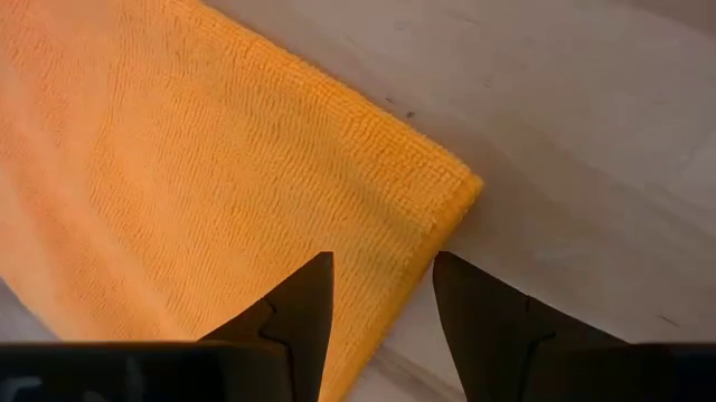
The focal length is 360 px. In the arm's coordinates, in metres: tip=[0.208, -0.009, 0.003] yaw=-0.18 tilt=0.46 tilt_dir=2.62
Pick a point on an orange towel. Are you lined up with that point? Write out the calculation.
Orange towel: at (203, 165)
Going straight down, the gripper lands at: (404, 252)
Gap right in the image ~ -0.085 m
Gap up in the image ~ 0.024 m
Image right, in the arm's axes = (cos(yaw), sin(yaw)) = (cos(-0.18), sin(-0.18)) = (0.984, -0.179)
Image up, in the arm's axes = (-sin(yaw), cos(yaw)) = (0.179, 0.984)
Move = gap right * image right + gap up * image up = -0.085 * (0.984, -0.179) + 0.024 * (0.179, 0.984) = (-0.079, 0.039) m
New position = tip + move = (0.208, -0.009) + (-0.079, 0.039) = (0.129, 0.030) m
Distance to move = sqrt((-0.079)**2 + 0.039**2) = 0.088 m
Lined up (within 0.02 m)? 0.088 >= 0.02, so no
